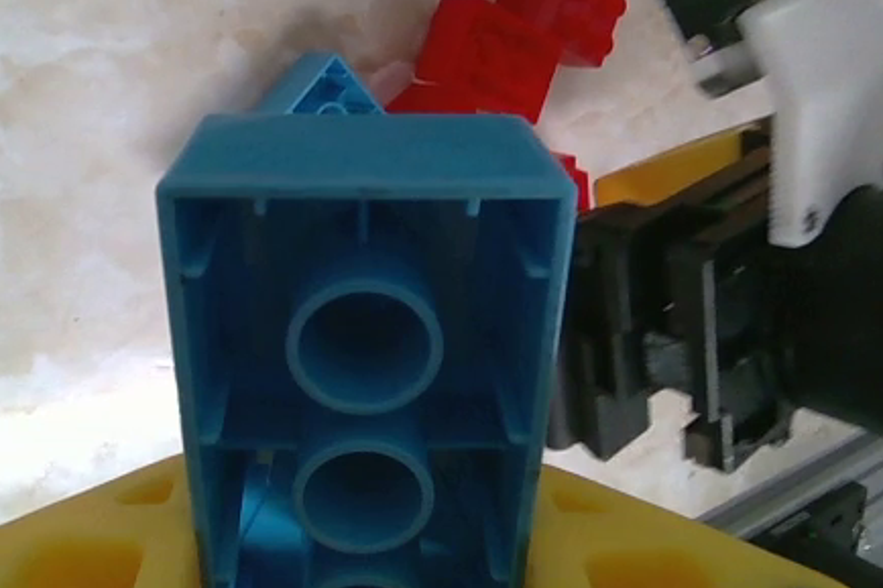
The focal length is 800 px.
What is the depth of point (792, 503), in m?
0.531
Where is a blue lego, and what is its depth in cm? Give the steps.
Pixel: (367, 265)
Edge pixels: (182, 402), (548, 402)
Size in pixels = 548 − 182 = 366 px
Physical size ≈ 3.1 cm
Distance = focal length × physical size / size in pixels = 800 × 3.1 / 366 = 6.8 cm
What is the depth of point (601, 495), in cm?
8.1
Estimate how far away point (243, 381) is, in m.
0.078
